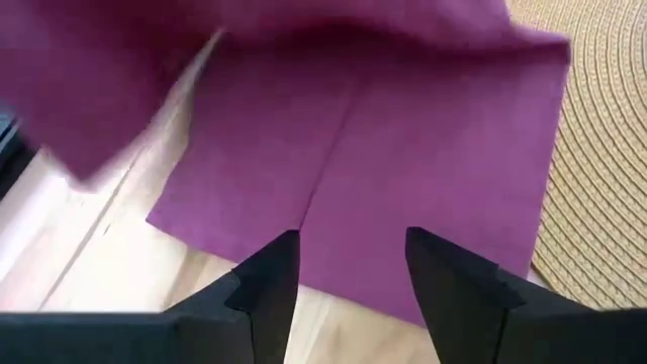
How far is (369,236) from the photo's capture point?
0.569 ft

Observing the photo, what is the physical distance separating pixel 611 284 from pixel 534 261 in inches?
1.16

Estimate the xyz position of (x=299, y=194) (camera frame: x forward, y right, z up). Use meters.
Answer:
(0.187, -0.015, -0.005)

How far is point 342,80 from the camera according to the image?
0.206 metres

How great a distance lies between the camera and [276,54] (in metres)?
0.225

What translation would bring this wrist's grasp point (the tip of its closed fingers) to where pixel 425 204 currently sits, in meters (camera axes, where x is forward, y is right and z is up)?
(0.061, 0.041, 0.009)

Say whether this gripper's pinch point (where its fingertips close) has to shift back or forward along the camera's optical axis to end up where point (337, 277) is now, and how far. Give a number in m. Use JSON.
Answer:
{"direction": "forward", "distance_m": 0.061}

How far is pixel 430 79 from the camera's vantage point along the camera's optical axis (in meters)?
0.192

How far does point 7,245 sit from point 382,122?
28.1cm

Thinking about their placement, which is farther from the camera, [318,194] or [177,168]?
[177,168]

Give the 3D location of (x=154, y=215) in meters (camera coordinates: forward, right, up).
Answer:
(0.214, -0.113, -0.020)

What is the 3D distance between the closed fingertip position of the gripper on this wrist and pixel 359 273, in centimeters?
6.5

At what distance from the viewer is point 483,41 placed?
0.614ft

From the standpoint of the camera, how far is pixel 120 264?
0.207 metres

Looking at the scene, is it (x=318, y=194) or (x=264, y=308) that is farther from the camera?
(x=318, y=194)

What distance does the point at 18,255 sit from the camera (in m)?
0.231

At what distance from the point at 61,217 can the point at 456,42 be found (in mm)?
291

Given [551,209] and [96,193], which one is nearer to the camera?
[551,209]

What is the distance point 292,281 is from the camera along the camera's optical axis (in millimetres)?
90

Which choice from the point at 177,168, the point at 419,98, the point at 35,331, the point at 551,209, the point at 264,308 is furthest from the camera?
the point at 177,168

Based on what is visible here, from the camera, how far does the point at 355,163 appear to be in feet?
0.611

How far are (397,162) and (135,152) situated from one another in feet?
0.619

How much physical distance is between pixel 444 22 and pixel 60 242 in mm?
289

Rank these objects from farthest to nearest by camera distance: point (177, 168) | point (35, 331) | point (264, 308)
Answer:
point (177, 168)
point (264, 308)
point (35, 331)

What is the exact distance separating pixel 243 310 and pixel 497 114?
0.173 meters

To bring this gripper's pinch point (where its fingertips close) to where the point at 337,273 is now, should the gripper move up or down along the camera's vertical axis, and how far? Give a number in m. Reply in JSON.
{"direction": "down", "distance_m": 0.027}

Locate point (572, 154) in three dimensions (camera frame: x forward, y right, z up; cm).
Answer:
(16.1, 12.3, 1.6)
